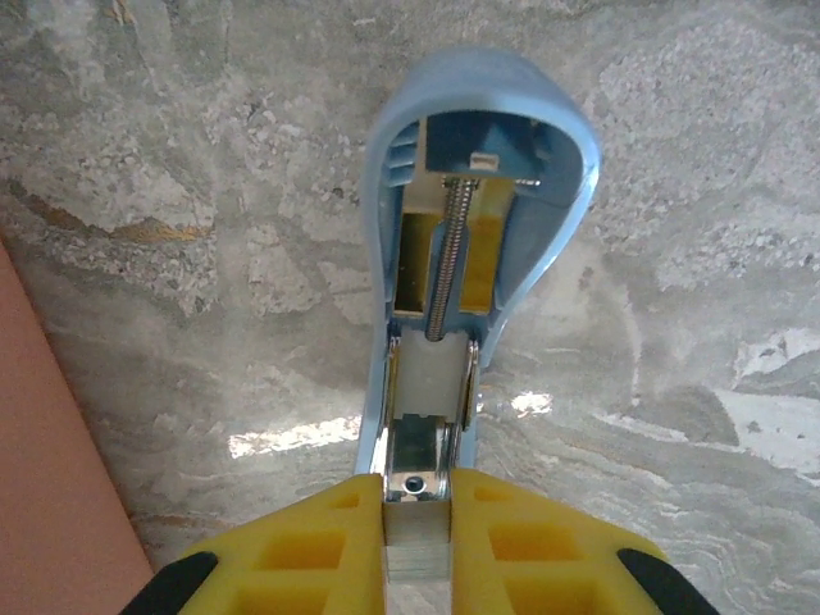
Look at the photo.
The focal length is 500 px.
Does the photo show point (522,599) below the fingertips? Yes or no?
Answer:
Yes
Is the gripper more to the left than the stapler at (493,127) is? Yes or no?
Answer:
Yes
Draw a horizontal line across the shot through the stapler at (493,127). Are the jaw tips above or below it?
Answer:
Below
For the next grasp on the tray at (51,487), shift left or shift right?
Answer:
Left
